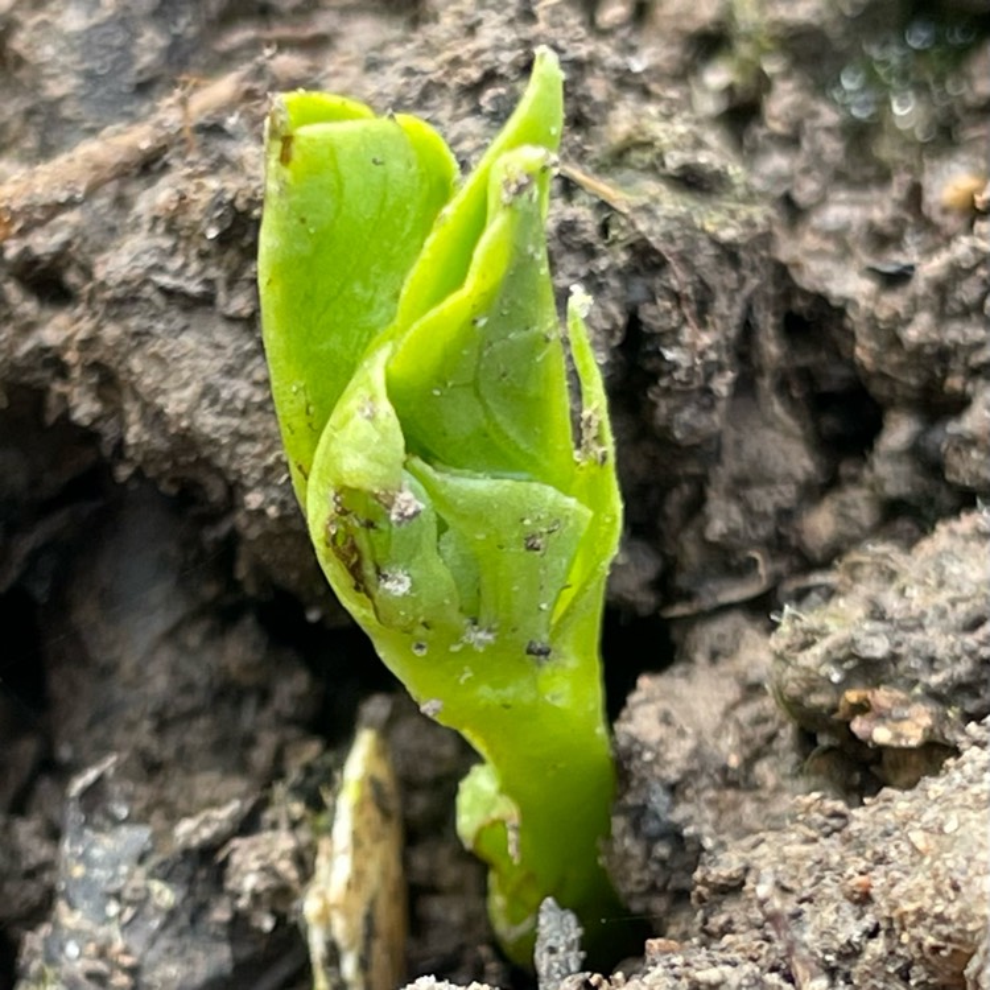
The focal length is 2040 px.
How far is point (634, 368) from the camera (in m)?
0.088
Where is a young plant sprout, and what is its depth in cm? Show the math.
Location: (457, 458)
Edges: (364, 108), (589, 933)
Size in pixels = √((589 - 364)² + (933 - 108)²) = 855 px
True size ≈ 3.0 cm
Distance = focal length × true size / size in pixels = 2040 × 3.0 / 855 = 7.2 cm
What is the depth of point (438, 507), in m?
0.071
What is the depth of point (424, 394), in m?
0.070
